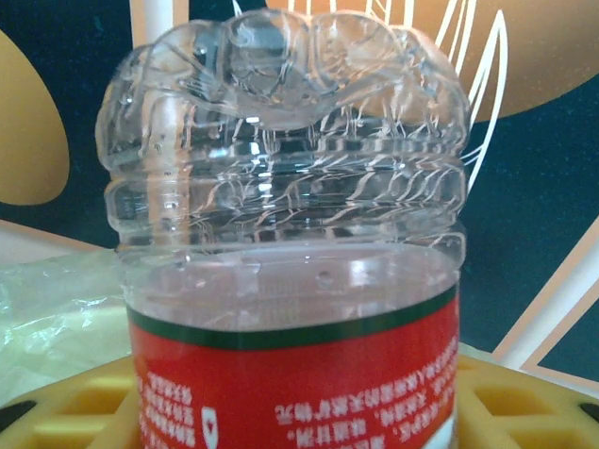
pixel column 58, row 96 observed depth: 29cm
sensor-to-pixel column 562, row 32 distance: 21cm
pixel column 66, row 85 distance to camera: 29cm
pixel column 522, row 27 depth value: 21cm
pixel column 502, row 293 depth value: 31cm
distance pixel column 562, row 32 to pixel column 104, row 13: 29cm
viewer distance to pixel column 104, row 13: 25cm
